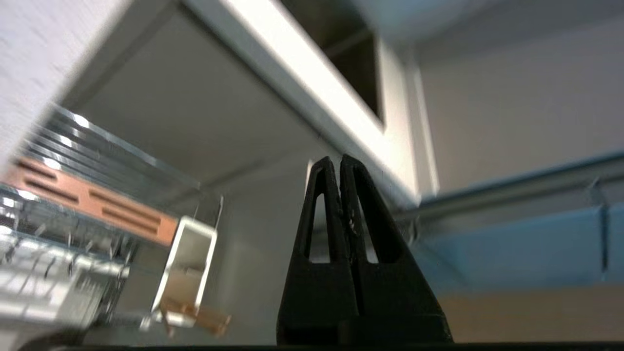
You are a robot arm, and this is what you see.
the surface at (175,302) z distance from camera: 51.1 centimeters
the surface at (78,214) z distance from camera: 44.2 centimeters
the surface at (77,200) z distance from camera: 43.1 centimeters
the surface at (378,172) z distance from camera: 58.9 centimeters
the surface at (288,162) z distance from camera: 60.0 centimeters
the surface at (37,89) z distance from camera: 21.1 centimeters
